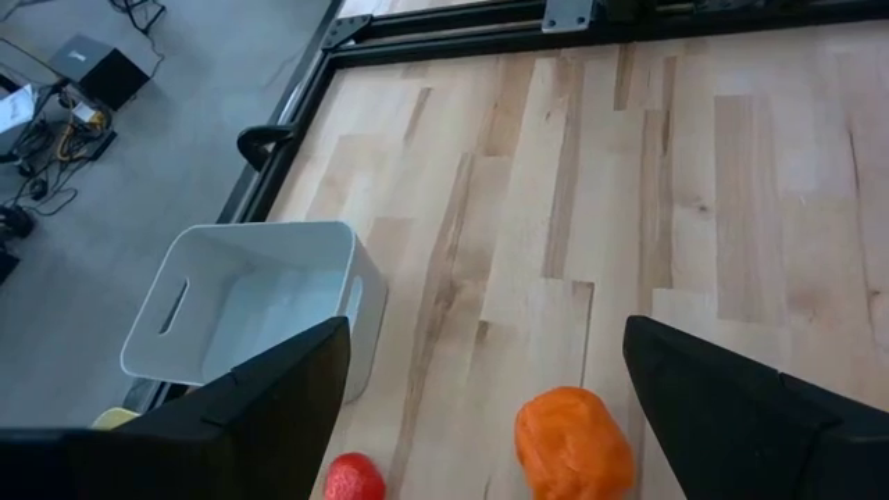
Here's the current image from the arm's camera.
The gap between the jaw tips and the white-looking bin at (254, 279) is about 41.3 cm.
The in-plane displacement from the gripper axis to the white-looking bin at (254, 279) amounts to 21.2 cm to the left and 12.8 cm down.
